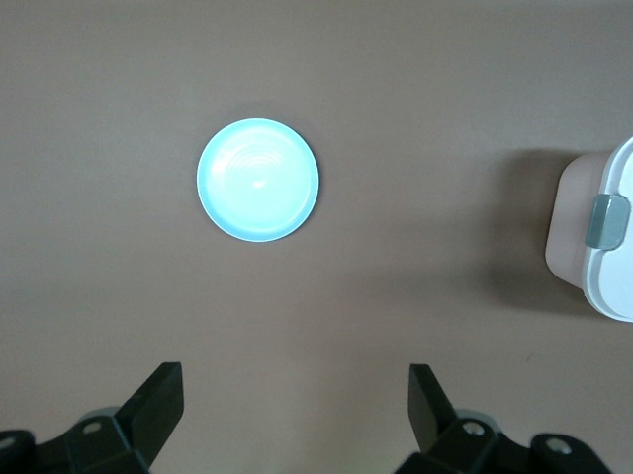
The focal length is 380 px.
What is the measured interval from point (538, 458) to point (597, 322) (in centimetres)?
67.2

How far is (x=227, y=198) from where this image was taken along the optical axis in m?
0.599

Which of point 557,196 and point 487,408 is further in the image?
point 487,408

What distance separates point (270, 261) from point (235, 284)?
7.0cm

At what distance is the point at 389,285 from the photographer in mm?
621

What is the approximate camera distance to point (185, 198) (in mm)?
605

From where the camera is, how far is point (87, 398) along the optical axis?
658 mm

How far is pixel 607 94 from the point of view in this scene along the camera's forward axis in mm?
572

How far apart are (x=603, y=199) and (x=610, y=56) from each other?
0.272m

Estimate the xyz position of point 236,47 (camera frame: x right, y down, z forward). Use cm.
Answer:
(-12.4, -29.0, 57.1)

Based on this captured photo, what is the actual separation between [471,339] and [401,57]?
0.460m

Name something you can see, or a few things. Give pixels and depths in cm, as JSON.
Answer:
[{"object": "box", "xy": [618, 268], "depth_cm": 45.5}]

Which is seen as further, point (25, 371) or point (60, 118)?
point (25, 371)

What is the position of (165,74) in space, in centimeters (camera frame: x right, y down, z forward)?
(-23.4, -25.4, 57.8)

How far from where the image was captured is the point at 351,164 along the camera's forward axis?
0.594 m

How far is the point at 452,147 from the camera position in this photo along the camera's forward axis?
23.13 inches

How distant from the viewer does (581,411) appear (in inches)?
25.51
